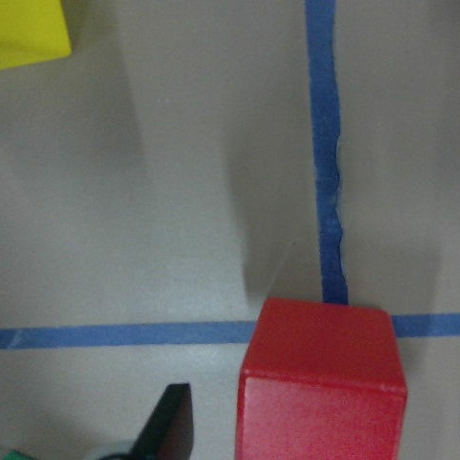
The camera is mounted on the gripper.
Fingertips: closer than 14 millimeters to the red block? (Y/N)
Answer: N.
